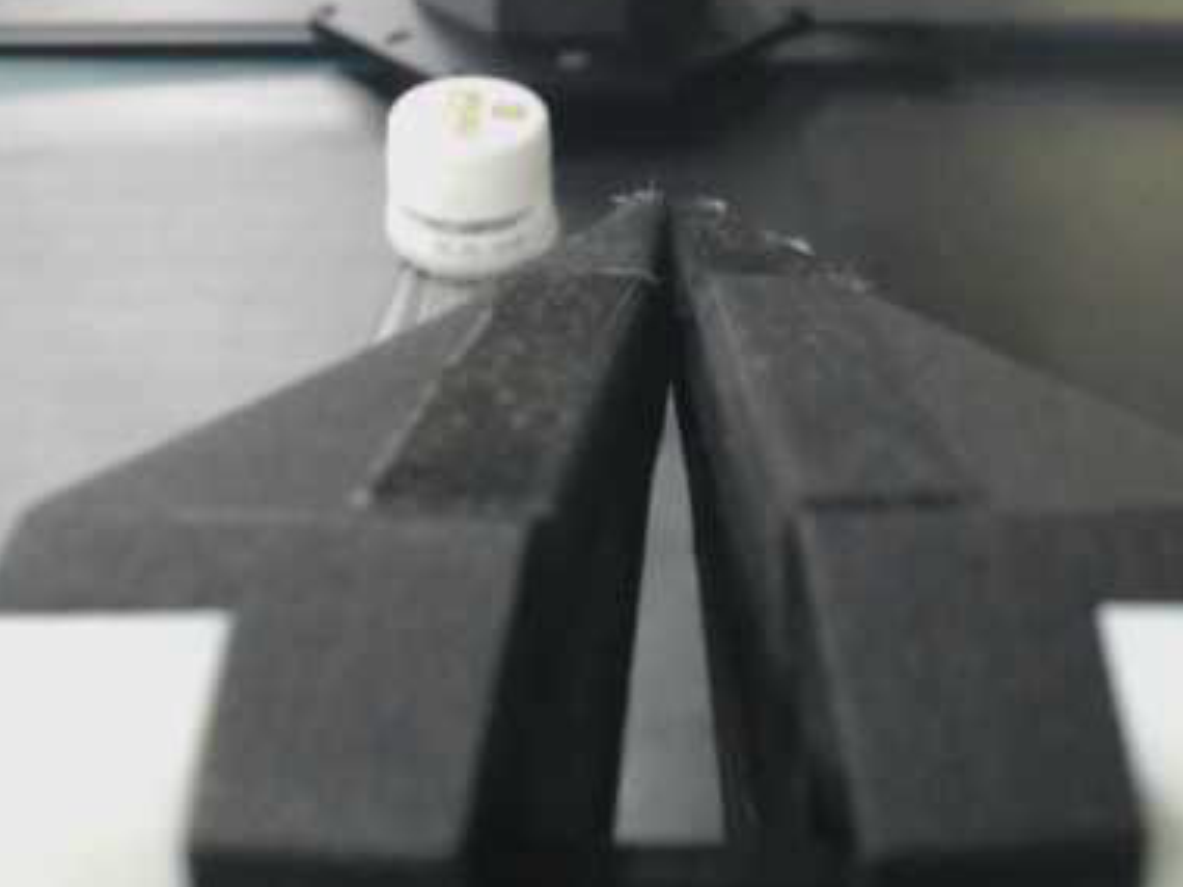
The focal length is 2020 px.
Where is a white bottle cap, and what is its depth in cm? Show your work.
Pixel: (468, 216)
Edge pixels: (471, 79), (471, 278)
Size in pixels = 278 - 79 = 199 px
Real size ≈ 3.7 cm
Distance from the camera = focal length · real size / size in pixels = 2020 · 3.7 / 199 = 37.6 cm
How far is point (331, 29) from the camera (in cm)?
73.8
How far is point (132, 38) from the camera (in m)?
0.767
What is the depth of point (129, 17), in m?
0.803
